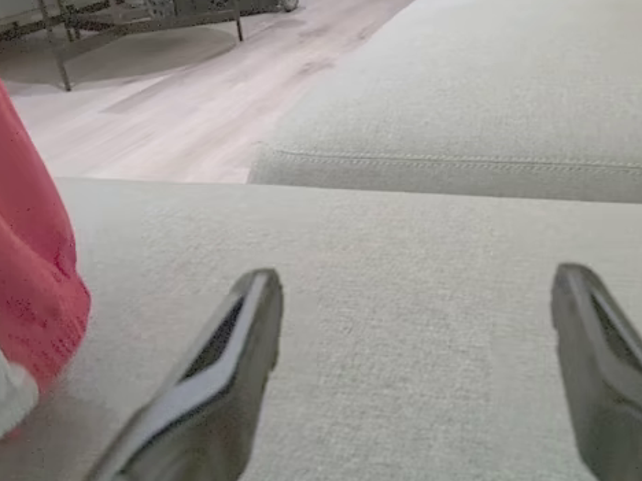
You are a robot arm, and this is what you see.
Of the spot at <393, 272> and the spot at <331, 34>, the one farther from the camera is the spot at <331, 34>.
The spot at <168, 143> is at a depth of 172.1 centimeters.
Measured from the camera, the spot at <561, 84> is 65.7 centimeters away.
